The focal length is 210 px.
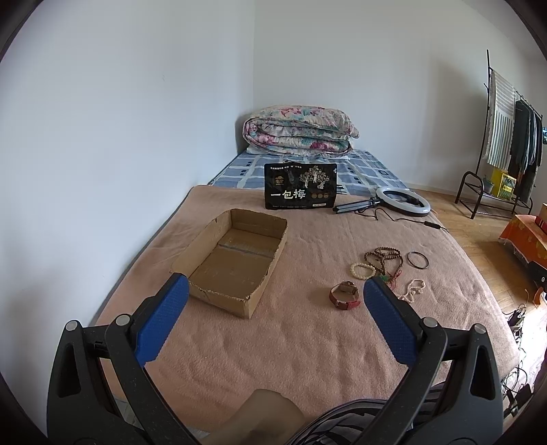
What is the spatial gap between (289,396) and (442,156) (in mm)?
2347

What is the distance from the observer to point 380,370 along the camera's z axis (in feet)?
0.79

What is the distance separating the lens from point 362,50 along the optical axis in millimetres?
1265

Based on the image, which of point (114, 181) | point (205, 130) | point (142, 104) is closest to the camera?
point (114, 181)

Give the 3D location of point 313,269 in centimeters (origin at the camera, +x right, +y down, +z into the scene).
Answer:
(8.7, 12.0, 45.3)

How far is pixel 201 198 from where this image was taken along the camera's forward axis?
72.7cm

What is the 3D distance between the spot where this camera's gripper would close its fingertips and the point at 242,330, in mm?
257

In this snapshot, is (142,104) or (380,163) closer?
(142,104)

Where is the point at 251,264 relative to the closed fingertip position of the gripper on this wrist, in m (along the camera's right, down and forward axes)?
(-0.049, 0.073, 0.325)

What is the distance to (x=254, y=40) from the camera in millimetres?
1319

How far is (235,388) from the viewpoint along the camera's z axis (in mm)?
230

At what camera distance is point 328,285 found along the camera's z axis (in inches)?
16.24

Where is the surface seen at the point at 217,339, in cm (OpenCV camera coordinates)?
(-9.5, 20.8, 30.3)

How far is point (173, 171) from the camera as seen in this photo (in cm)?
63.3

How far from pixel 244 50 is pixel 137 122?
3.922 ft

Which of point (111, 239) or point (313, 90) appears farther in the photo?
point (313, 90)

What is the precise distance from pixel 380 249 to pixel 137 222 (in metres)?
0.65

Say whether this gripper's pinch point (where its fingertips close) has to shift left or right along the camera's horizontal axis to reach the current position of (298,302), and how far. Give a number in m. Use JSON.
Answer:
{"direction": "right", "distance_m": 0.046}

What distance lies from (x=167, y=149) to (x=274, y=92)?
4.303 feet

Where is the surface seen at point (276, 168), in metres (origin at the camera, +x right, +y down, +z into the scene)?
(0.007, -0.147, 0.642)

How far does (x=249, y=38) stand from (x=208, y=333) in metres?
1.80

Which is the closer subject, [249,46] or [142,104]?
[142,104]

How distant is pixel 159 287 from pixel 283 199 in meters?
0.45

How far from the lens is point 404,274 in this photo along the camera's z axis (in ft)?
1.39

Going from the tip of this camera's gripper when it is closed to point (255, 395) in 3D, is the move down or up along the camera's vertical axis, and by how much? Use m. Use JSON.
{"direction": "down", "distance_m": 0.222}

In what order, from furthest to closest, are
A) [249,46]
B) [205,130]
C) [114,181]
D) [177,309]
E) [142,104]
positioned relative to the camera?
1. [249,46]
2. [205,130]
3. [142,104]
4. [114,181]
5. [177,309]

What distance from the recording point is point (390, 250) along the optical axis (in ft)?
1.66
